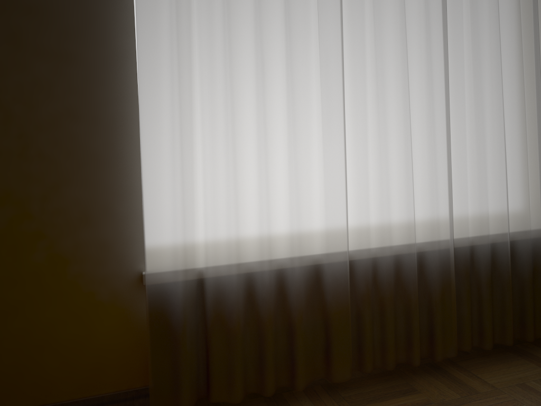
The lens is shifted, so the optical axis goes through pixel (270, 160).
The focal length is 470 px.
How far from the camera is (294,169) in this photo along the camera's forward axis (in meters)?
1.59

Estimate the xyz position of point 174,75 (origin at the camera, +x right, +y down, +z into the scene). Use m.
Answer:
(-0.30, -0.27, 1.48)

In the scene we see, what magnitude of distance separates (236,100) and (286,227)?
0.47m

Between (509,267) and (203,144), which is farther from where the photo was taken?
(509,267)

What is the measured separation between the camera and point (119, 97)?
60.3 inches

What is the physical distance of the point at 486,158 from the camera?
1871 millimetres

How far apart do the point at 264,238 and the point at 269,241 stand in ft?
0.08

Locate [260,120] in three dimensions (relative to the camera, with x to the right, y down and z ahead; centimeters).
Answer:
(-3, -13, 156)

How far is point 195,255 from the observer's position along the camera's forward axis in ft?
5.07

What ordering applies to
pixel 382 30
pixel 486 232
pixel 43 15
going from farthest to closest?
pixel 486 232 → pixel 382 30 → pixel 43 15

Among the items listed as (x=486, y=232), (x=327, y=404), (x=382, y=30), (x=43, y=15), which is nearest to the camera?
(x=43, y=15)

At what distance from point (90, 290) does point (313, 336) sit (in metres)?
0.78

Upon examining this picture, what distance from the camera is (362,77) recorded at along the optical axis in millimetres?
1696

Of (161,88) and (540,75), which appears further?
(540,75)

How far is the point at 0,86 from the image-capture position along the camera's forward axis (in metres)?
1.43

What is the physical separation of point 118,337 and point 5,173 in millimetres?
630

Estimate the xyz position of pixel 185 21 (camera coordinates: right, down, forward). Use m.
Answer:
(-0.28, -0.45, 1.52)

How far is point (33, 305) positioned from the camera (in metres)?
1.45

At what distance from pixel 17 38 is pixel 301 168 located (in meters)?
1.00

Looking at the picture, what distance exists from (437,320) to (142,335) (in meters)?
1.08

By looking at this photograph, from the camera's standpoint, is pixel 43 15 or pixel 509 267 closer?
pixel 43 15

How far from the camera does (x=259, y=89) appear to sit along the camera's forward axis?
1.56m

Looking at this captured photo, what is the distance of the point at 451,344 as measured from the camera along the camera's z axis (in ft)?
5.91
